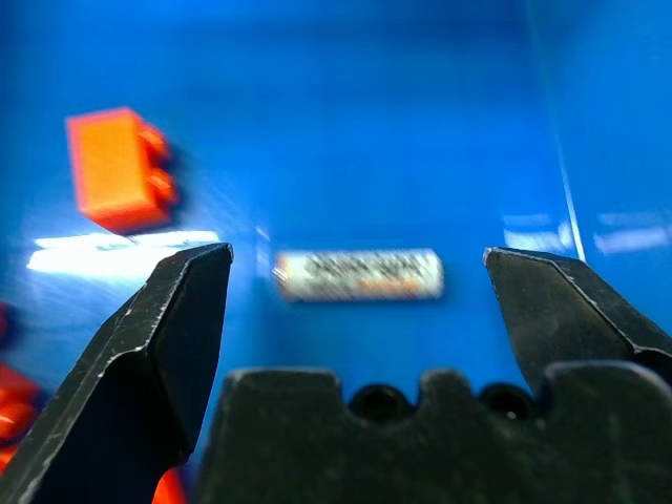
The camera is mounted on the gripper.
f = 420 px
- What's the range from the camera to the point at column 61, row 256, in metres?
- 0.121 metres
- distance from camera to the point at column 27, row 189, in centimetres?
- 12.6 centimetres
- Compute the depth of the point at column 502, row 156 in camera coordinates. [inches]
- 5.5 inches
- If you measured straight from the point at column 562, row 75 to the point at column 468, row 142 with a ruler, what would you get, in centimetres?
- 3.8 centimetres
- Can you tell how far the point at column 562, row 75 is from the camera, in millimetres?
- 137 millimetres
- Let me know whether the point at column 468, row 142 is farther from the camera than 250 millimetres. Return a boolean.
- false
